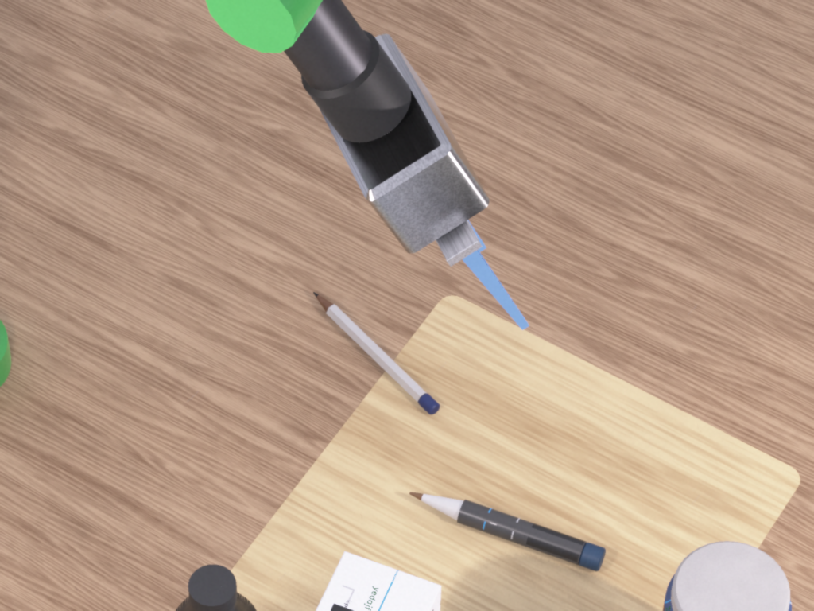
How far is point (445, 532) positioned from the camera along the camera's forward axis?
6.525 feet

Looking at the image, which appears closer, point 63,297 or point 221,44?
point 63,297

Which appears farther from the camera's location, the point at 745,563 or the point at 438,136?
the point at 745,563

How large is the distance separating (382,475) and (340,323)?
13.1 centimetres

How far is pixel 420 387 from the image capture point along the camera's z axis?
2049mm

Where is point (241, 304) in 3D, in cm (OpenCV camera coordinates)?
(-12.2, -0.1, 210.2)

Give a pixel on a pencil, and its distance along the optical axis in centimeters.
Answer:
(379, 356), 206.5 centimeters

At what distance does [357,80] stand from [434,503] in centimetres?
56.1

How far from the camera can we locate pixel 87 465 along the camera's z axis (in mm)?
2017

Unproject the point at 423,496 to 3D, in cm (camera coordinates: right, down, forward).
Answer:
(1.1, 13.3, 199.3)

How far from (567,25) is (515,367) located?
0.337m

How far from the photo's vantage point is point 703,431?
2.042 metres

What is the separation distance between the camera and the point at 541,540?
1968 millimetres

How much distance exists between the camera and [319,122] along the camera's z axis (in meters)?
2.206

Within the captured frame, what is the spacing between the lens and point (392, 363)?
2061mm

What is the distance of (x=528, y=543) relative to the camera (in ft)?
6.469

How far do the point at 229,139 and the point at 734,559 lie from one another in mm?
588

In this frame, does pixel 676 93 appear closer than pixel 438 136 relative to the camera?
No
